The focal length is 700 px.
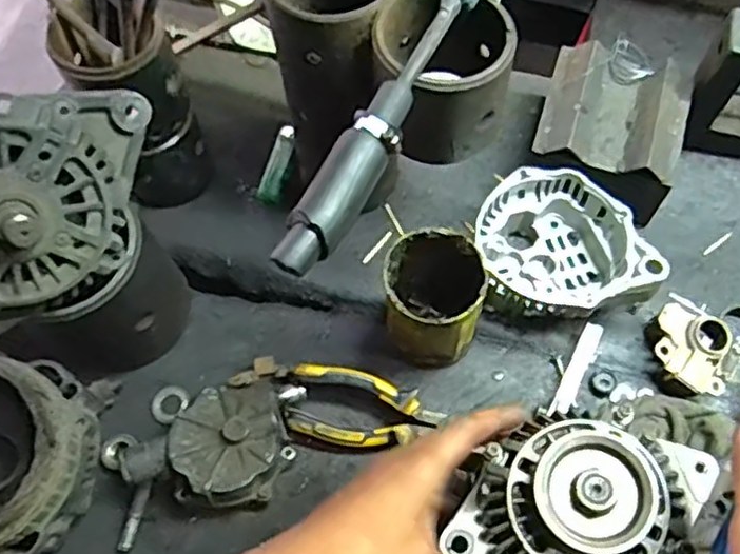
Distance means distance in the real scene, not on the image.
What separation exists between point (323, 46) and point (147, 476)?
333mm

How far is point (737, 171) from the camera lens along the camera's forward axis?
2.161 ft

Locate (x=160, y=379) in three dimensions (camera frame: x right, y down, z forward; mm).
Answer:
(-174, 87, 606)

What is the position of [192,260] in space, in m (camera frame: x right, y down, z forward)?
(-0.156, -0.014, 0.641)

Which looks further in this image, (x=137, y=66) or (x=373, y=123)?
(x=137, y=66)

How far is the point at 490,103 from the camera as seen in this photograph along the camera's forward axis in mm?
450

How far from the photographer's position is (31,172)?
0.437m

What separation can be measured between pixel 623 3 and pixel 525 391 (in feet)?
2.256

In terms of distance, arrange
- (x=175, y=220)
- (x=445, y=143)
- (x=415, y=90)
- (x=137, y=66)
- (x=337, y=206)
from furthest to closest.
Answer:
(x=175, y=220) → (x=137, y=66) → (x=445, y=143) → (x=415, y=90) → (x=337, y=206)

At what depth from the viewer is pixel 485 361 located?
0.588 metres

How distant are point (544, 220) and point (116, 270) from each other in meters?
0.357

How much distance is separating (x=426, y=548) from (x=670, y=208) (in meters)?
0.420

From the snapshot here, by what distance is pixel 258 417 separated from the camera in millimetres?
531

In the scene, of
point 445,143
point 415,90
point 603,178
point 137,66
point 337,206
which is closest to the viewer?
point 337,206

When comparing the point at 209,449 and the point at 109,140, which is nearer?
the point at 109,140

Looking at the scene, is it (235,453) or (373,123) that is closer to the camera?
(373,123)

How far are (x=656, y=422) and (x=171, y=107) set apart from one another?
0.449 m

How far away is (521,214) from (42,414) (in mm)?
397

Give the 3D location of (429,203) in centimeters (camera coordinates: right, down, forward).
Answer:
(5.7, -6.8, 66.2)

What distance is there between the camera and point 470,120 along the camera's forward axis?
18.08 inches

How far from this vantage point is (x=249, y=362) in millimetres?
601

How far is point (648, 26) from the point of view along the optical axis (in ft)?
3.118

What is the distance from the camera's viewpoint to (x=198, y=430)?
528mm
